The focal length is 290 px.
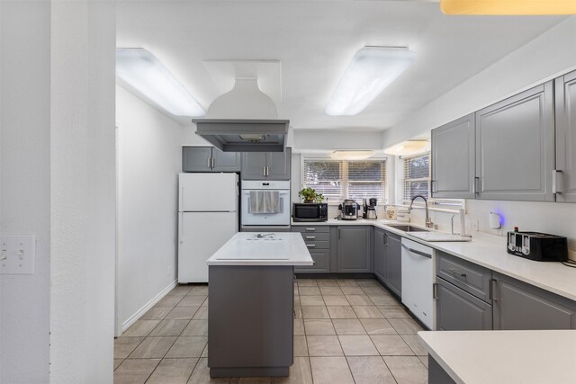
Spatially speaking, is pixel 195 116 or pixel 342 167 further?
pixel 342 167

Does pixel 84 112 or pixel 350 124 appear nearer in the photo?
pixel 84 112

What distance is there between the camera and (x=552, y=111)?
1772mm

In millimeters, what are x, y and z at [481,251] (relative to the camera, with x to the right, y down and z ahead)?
(1537, 471, 2273)

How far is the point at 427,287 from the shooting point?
2.73 meters

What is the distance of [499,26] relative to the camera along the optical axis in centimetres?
185

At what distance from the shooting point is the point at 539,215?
88.0 inches

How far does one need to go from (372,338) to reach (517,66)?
8.43 ft

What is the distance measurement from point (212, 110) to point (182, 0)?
0.93 meters

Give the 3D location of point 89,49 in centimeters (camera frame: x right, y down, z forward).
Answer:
(-78, -56, 112)

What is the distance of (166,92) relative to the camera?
109 inches

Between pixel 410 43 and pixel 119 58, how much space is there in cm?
214

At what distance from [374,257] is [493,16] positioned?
3.51m

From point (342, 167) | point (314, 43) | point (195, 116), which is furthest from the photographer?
point (342, 167)

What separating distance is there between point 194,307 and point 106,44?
10.0 ft

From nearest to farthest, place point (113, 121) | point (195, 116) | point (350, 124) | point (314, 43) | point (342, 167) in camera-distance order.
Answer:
point (113, 121)
point (314, 43)
point (195, 116)
point (350, 124)
point (342, 167)

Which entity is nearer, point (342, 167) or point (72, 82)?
point (72, 82)

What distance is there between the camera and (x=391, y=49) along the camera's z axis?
2.06 m

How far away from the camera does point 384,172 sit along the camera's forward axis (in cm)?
538

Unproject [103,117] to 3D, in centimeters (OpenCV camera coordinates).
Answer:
(-78, -31, 121)

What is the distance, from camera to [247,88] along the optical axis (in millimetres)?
2531

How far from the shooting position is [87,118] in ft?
3.57

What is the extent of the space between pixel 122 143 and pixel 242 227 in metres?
2.15
